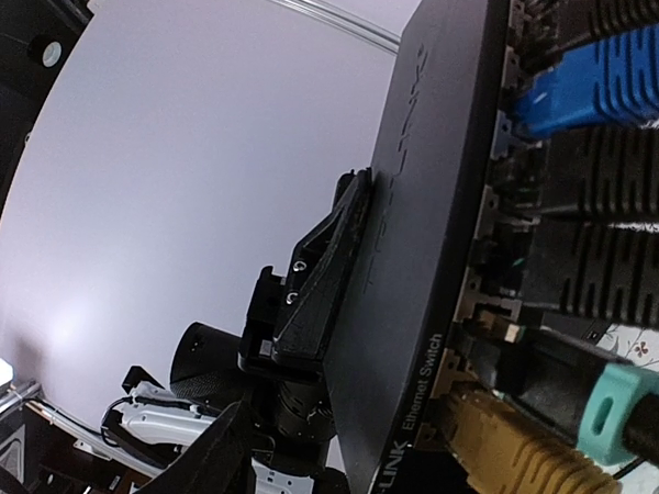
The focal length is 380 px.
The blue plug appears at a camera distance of 3.5 centimetres.
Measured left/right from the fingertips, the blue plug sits 3.4 centimetres right.
